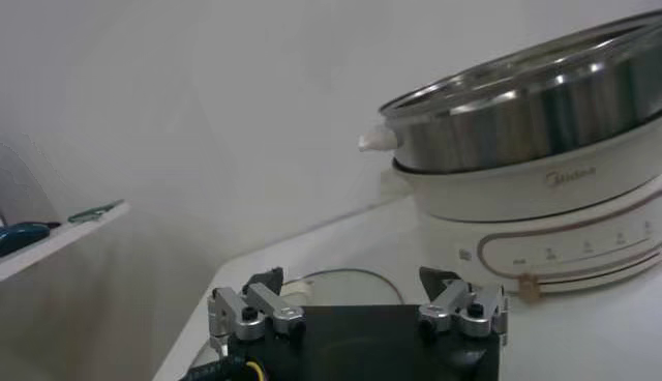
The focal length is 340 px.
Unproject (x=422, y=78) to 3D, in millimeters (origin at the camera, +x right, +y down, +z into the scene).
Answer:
(186, -239, 691)

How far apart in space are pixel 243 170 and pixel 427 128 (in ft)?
1.646

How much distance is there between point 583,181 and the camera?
0.944 ft

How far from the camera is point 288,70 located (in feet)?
2.275

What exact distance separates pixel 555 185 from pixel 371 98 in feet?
1.533

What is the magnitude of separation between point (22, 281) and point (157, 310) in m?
0.332

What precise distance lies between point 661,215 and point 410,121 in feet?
0.776

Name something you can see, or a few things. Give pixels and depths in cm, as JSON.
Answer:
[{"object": "steamer wall", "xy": [539, 109], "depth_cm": 27.5}]

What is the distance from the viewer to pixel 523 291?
0.330m

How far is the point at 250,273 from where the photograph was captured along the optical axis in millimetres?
660

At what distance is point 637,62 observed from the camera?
25.8 centimetres

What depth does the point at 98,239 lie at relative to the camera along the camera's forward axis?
799mm

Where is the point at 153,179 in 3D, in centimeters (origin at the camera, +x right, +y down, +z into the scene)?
(-39.7, -3.7, 75.9)

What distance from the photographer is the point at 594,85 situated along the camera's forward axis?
0.857ft

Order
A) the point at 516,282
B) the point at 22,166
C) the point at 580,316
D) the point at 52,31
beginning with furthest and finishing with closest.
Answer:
the point at 22,166, the point at 52,31, the point at 516,282, the point at 580,316

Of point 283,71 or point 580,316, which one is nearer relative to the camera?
point 580,316

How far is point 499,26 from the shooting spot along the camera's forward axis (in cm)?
66.2

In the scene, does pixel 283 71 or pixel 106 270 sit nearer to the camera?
pixel 283 71
